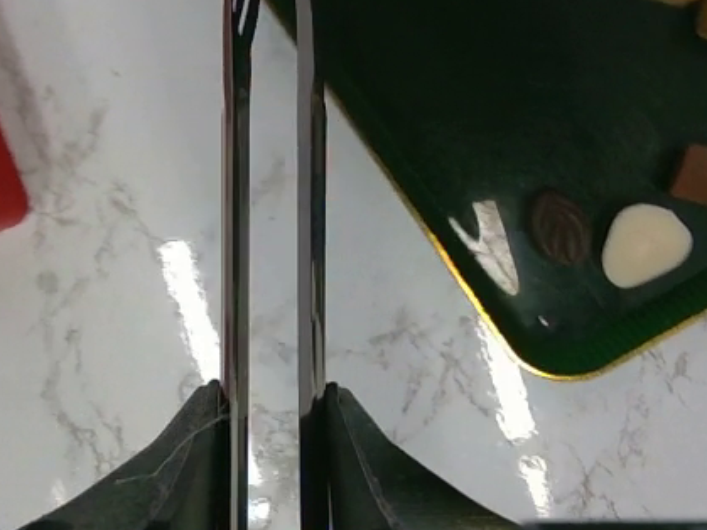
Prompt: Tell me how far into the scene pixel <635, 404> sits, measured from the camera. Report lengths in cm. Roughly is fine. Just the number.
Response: 31

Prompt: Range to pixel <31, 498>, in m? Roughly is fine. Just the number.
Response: 0.35

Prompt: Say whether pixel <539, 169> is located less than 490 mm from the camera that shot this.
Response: yes

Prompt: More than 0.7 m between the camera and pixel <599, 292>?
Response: no

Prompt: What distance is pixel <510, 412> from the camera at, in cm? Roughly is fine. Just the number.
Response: 32

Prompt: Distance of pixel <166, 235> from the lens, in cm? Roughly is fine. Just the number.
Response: 32

